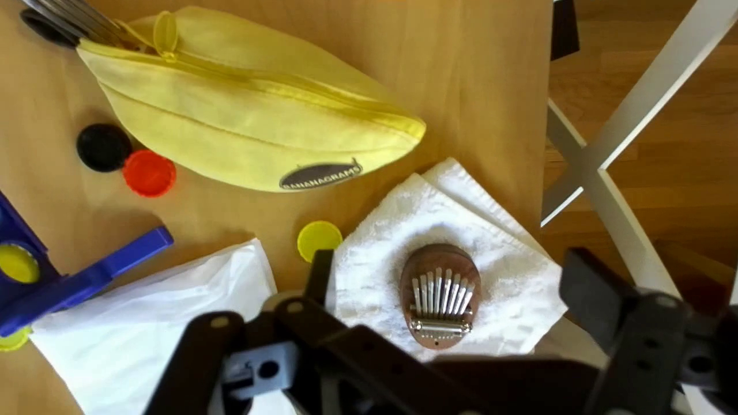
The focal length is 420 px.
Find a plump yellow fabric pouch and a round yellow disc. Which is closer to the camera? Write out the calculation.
Plump yellow fabric pouch: pixel (253, 109), depth ~ 23.4 cm
Round yellow disc: pixel (318, 241), depth ~ 29.6 cm
Compare the depths: 23.4 < 29.6
Answer: plump yellow fabric pouch
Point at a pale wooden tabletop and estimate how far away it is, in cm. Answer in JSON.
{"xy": [484, 75], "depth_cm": 28.2}
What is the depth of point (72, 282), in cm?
24.9
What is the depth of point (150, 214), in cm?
29.2
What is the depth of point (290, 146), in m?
0.241
